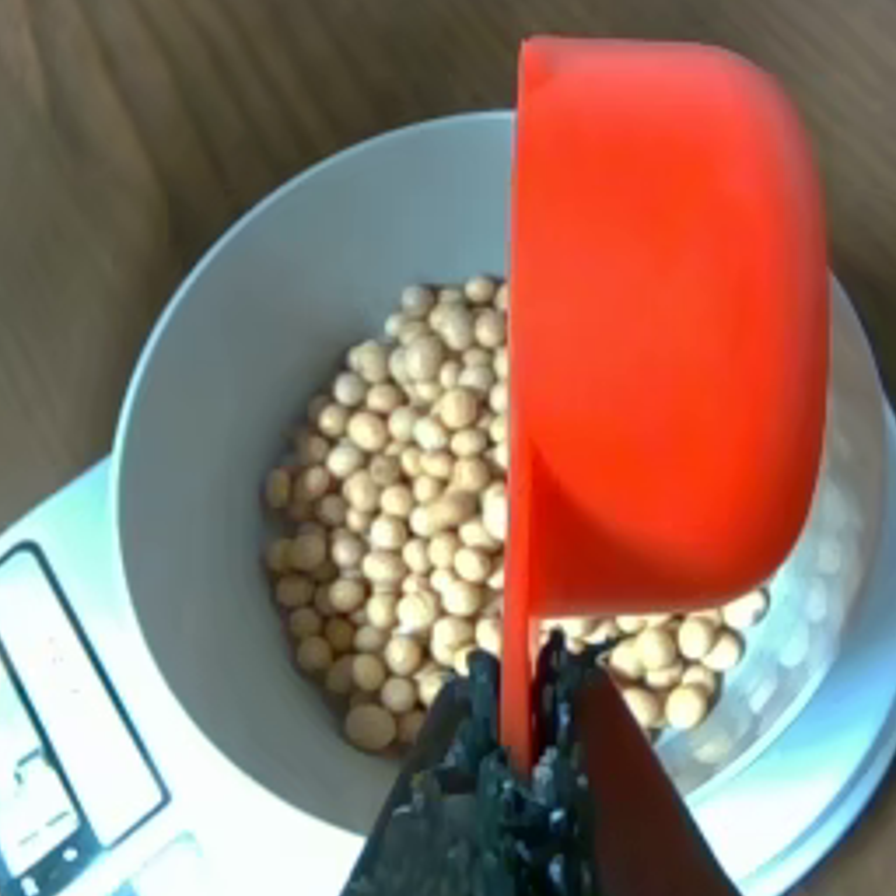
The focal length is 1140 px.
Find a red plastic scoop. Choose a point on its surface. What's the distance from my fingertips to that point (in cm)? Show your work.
Where the fingertips would meet: pixel (490, 778), depth: about 9.5 cm
Red plastic scoop: pixel (670, 292), depth: about 9.7 cm
Ahead = object depth - fingertip depth = 9.7 - 9.5 = 0.2 cm
Right of the fingertips: about 1.5 cm
Down from the fingertips: about -4.1 cm
Total distance = sqrt(ahead^2 + right^2 + down^2) = sqrt(0.2^2 + 1.5^2 + (-4.1)^2) = 4.4 cm
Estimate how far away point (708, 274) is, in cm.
9.8
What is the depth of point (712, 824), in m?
0.189
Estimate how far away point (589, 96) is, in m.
0.105
